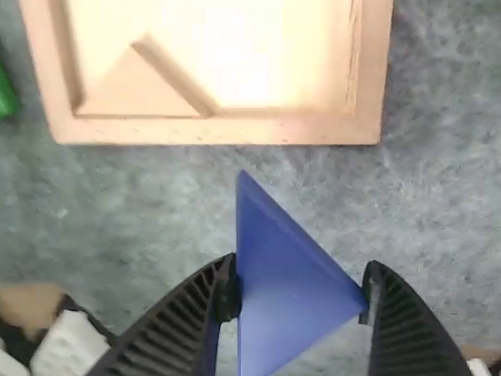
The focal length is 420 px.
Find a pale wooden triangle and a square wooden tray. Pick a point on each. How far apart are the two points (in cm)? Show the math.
Pale wooden triangle: pixel (136, 86), depth: about 15.5 cm
Square wooden tray: pixel (216, 129), depth: about 16.1 cm
Difference in the image plane: about 3.1 cm
Depth difference = 16.1 - 15.5 = 0.6 cm
Total distance = sqrt(difference in the image plane^2 + depth difference^2) = sqrt(3.1^2 + 0.6^2) = 3.2 cm
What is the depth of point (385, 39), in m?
0.149
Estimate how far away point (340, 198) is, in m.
0.182
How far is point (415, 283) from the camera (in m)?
0.202
